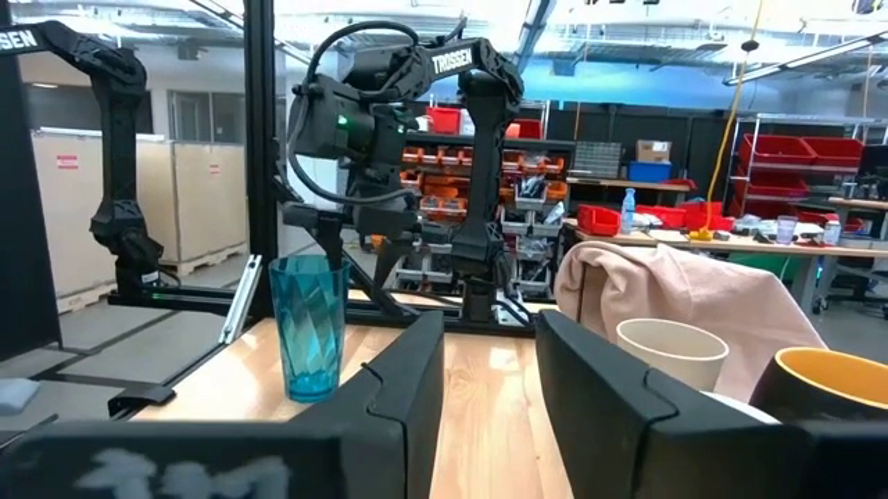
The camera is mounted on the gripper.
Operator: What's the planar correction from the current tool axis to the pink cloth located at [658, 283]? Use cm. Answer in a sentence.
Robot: To line the gripper up with the pink cloth located at [658, 283] in its own frame, it should move 19.6 centimetres to the right and 12.7 centimetres down.
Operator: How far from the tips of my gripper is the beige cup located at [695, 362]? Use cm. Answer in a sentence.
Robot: Right now, the beige cup located at [695, 362] is 27.0 centimetres from the gripper tips.
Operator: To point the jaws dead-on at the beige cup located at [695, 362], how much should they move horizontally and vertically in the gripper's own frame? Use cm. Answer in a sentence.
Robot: Aligning the claw with the beige cup located at [695, 362] in the tool frame takes 16.5 centimetres to the right and 12.8 centimetres down.
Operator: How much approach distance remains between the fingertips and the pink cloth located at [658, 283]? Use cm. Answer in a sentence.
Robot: The gripper's remaining advance to be level with the pink cloth located at [658, 283] is 30.2 centimetres.
